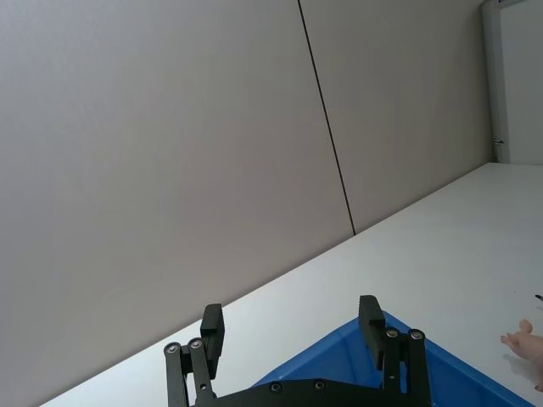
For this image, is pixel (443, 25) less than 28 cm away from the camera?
no
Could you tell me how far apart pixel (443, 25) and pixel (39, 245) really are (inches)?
31.3 in
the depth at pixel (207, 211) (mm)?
510 mm
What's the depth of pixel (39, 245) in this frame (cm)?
41.1 cm
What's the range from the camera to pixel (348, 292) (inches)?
19.6 in
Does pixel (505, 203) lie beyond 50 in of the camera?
no
